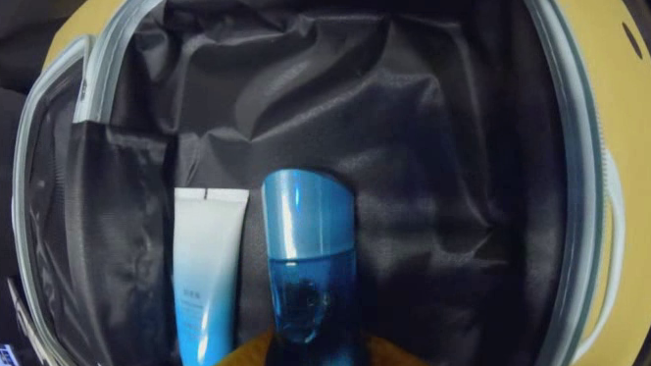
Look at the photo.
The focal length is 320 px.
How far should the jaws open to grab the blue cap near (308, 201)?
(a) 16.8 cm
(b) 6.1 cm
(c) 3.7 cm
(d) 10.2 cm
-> c
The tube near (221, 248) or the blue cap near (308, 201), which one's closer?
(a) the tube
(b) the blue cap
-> b
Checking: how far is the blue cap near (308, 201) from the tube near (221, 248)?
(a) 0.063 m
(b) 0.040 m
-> a
